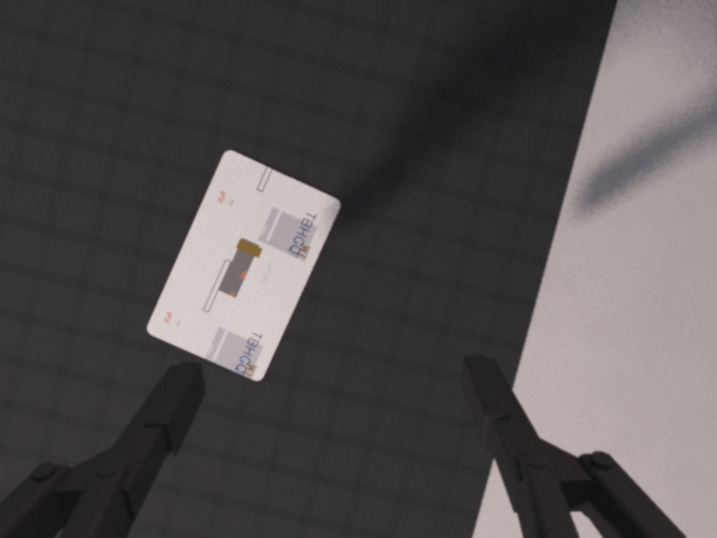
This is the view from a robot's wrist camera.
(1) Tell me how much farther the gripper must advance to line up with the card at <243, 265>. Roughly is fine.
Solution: 6 cm or so.
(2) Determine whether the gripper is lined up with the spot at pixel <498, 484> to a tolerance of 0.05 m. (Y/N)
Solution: N
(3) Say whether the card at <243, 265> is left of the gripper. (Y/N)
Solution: Y
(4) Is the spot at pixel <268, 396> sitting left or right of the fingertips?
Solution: Pretty sure it's left.
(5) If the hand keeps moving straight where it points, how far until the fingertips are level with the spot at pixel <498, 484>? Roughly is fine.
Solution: Estimated 3 cm.
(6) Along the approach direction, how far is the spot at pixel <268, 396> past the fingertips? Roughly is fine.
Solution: About 4 cm.
